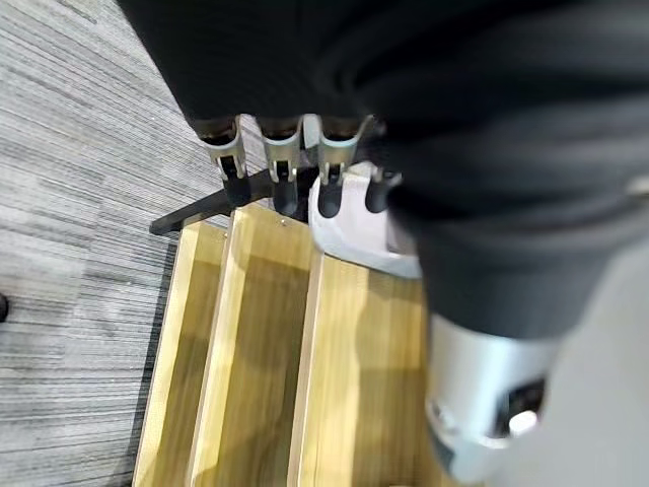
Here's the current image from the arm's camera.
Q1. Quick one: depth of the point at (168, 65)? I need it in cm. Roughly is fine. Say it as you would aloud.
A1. seven centimetres

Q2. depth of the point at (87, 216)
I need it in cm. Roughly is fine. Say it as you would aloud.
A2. fifty-six centimetres

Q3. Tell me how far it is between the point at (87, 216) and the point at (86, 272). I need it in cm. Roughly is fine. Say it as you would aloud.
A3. ten centimetres

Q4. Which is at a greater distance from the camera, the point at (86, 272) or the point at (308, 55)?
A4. the point at (86, 272)

